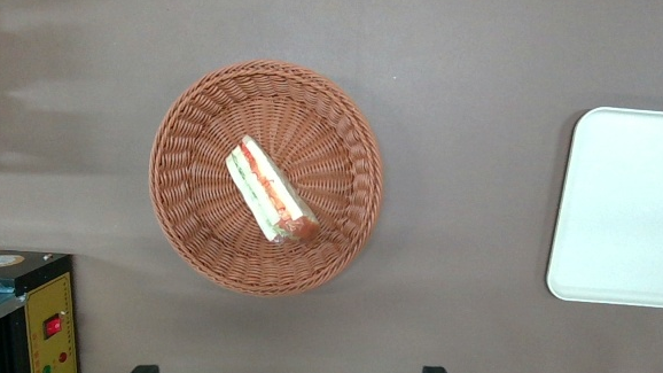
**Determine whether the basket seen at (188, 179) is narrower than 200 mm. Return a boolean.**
False

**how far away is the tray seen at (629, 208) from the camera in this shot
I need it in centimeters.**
Approx. 60.6 cm

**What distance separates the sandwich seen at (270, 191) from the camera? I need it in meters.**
Approx. 0.516 m

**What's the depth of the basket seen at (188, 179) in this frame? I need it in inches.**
Approx. 23.6 in

